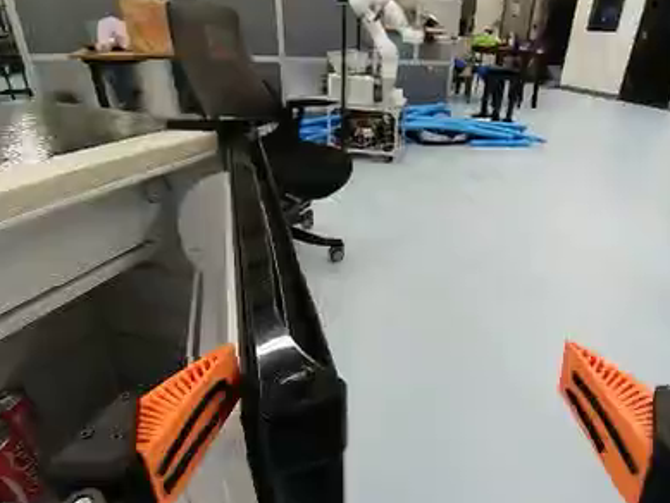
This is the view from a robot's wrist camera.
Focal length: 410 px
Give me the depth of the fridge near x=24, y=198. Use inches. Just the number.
14.5
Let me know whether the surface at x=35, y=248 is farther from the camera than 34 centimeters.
yes
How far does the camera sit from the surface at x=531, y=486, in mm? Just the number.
889
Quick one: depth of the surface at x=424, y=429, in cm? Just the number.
104.1
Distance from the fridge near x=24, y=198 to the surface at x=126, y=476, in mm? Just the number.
328
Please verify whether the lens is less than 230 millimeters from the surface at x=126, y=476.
yes
